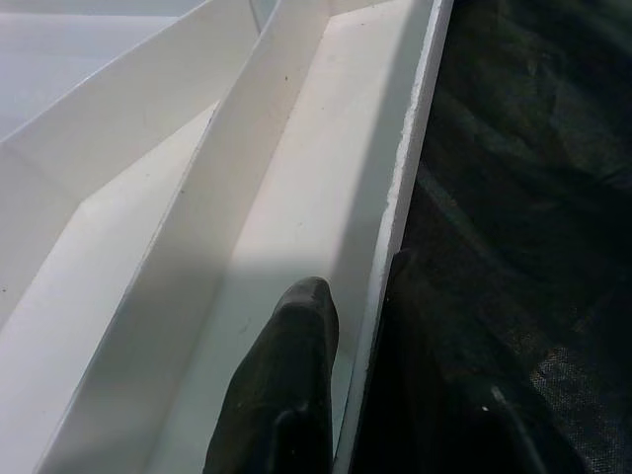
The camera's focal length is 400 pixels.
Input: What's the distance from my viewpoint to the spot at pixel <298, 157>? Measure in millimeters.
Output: Approximately 178 millimeters
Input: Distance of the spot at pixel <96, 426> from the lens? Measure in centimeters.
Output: Approximately 10.4 centimeters
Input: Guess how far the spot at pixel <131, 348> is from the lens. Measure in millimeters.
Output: Approximately 116 millimeters
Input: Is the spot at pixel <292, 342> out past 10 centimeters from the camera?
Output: No
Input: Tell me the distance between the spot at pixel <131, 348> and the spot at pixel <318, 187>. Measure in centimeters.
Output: Approximately 9.1 centimeters
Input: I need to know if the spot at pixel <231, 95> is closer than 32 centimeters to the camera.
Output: Yes
